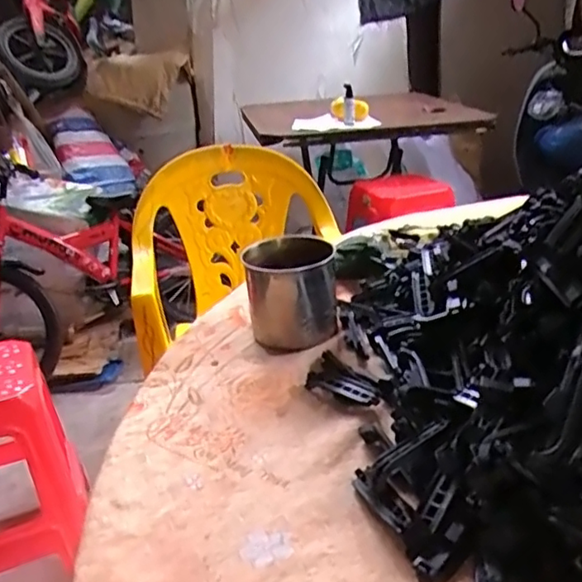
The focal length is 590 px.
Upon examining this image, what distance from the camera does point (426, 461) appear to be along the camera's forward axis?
15.89 inches

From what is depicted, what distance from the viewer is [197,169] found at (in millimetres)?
1683

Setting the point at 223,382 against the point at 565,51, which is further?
the point at 565,51

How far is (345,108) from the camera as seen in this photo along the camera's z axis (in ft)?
7.498

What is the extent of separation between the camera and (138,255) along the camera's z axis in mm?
1508

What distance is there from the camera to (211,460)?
0.458m

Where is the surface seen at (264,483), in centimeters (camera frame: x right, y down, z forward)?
(-1.9, 13.9, 42.9)

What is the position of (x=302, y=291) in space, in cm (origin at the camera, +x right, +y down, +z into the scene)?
(1.1, 0.0, 57.4)

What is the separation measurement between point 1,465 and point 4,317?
0.694 m

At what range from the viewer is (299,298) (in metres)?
0.575

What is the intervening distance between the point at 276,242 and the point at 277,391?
0.597 ft

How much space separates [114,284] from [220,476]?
1.831 meters

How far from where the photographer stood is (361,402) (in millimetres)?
497

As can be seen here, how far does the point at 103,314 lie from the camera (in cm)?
223.9

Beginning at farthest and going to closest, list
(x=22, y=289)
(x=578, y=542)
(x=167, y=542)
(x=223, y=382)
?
(x=22, y=289) → (x=223, y=382) → (x=167, y=542) → (x=578, y=542)

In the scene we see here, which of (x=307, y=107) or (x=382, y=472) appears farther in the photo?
(x=307, y=107)

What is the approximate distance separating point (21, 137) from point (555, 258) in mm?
1819

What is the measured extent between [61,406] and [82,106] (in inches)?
55.45

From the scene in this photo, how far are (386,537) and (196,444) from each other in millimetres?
174

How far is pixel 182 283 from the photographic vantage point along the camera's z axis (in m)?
2.345

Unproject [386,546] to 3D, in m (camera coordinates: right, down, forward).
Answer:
(0.060, 0.159, 0.369)

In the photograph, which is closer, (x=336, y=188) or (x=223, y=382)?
(x=223, y=382)

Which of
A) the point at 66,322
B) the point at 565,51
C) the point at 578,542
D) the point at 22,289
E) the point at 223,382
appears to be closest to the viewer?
the point at 578,542
